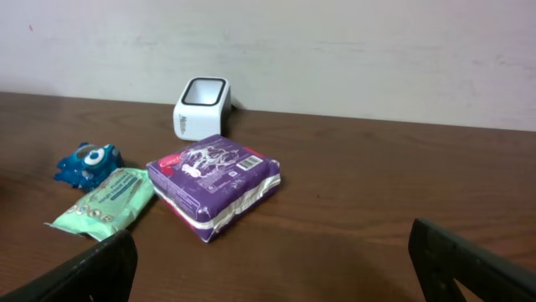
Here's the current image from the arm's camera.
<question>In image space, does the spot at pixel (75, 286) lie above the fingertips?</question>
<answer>No</answer>
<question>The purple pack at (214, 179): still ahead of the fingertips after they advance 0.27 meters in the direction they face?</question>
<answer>No</answer>
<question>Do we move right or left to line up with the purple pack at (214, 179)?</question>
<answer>left</answer>
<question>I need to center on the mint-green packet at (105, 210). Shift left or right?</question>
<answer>left</answer>
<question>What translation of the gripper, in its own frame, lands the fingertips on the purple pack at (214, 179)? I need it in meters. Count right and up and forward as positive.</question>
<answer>[-0.059, -0.087, 0.195]</answer>
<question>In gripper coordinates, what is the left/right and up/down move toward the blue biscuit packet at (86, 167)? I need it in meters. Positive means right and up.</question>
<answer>[-0.229, -0.091]</answer>
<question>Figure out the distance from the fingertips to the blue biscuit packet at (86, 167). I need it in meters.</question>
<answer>0.336</answer>
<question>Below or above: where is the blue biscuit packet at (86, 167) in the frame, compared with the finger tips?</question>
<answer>Above</answer>
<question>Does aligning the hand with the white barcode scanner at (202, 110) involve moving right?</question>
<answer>No</answer>
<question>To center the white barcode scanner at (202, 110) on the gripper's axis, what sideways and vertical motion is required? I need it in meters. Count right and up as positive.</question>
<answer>[-0.112, -0.061]</answer>
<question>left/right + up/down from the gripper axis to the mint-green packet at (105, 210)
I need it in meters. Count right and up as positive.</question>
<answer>[-0.183, -0.118]</answer>
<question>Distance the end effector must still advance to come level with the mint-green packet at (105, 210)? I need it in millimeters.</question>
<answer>176</answer>
